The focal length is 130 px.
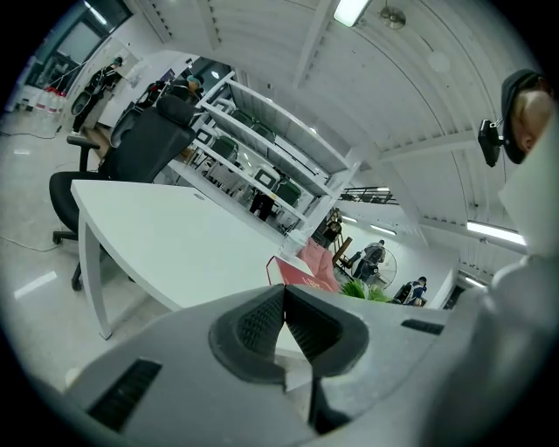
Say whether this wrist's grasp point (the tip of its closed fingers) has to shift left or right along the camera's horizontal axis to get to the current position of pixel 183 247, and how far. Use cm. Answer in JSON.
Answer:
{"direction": "left", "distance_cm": 21.4}

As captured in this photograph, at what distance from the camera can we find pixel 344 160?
1.41 meters

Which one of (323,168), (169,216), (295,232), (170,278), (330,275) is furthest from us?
(323,168)

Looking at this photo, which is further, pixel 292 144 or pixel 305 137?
pixel 292 144

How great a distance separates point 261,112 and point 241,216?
1.43 m

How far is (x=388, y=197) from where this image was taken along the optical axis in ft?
13.15

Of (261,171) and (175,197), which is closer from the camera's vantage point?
(175,197)

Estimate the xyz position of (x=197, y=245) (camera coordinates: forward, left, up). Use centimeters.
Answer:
(27.6, 19.8, -5.9)

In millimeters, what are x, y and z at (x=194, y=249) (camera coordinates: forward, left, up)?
(258, 195, -64)

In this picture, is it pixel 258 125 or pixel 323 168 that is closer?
pixel 258 125

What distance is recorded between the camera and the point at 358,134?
186.8cm

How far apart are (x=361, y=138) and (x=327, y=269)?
7.500ft

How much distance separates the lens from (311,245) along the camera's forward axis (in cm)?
194.2

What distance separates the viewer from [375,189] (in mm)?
4588

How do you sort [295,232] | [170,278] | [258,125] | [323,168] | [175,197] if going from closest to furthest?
[170,278] → [175,197] → [295,232] → [258,125] → [323,168]

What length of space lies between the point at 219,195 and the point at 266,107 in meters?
1.26

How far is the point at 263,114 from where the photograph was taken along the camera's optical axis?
1510 mm

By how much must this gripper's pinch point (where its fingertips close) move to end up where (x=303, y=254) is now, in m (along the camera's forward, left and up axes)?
(1.575, -0.274, -0.391)

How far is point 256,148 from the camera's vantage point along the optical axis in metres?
1.70

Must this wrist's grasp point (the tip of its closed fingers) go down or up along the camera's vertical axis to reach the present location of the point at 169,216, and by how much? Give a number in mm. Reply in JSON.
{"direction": "up", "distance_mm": 66}

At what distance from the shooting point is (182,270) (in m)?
0.19

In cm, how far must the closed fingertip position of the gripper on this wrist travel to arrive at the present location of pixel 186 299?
15.9

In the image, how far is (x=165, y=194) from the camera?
0.36 meters

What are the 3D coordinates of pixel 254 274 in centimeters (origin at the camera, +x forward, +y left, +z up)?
(33.6, 7.4, -14.6)

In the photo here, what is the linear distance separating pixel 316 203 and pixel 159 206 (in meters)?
1.86

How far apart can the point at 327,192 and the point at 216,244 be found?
1.38 m

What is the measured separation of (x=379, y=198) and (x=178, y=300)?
589.1 centimetres
